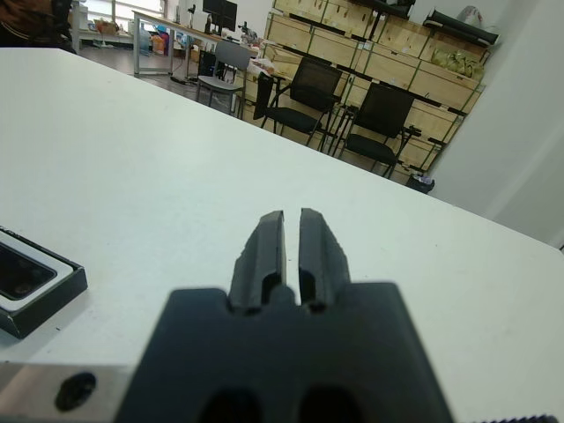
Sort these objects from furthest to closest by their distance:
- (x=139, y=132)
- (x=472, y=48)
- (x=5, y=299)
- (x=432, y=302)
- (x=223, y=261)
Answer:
(x=472, y=48) > (x=139, y=132) > (x=432, y=302) > (x=223, y=261) > (x=5, y=299)

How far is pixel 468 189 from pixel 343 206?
99.65 inches

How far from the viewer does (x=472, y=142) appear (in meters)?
2.342

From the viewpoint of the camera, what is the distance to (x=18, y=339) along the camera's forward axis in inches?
5.84

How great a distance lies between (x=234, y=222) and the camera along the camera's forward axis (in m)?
0.307

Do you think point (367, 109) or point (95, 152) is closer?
point (95, 152)

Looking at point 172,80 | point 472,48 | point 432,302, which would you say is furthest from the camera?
point 172,80

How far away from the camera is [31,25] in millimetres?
1606

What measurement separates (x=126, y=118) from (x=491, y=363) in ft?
2.029

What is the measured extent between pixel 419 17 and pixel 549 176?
1.849 m

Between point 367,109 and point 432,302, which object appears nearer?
point 432,302

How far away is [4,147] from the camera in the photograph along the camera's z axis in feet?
0.961

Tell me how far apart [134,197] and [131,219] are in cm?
4.2

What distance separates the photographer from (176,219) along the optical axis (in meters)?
0.279

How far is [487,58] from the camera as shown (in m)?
2.387

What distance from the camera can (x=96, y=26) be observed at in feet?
13.196

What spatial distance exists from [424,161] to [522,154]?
78.3cm

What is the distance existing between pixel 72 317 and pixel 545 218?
283.6 centimetres

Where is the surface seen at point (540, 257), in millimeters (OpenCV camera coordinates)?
(506, 64, 520)

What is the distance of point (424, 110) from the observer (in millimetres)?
2528

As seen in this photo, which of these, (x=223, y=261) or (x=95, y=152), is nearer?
(x=223, y=261)

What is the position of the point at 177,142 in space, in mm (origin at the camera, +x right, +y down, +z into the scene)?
(-192, -142, 443)

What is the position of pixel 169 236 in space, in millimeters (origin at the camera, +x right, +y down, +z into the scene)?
(-119, 10, 256)
